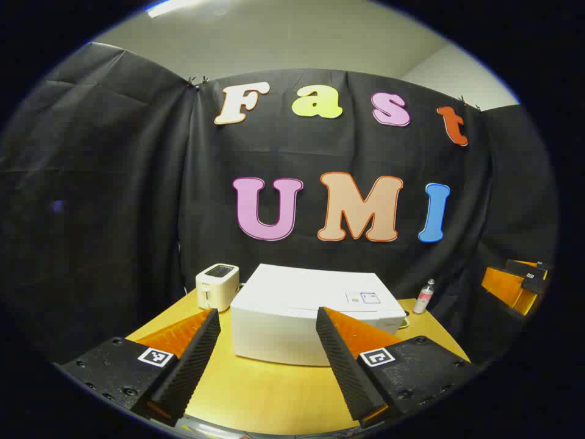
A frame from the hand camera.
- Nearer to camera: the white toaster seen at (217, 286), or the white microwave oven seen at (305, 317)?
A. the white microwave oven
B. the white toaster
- A
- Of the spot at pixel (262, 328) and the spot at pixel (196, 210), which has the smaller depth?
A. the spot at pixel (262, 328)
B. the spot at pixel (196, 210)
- A
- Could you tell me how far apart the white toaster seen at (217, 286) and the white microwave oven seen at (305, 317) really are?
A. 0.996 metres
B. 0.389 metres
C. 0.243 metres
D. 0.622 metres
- B
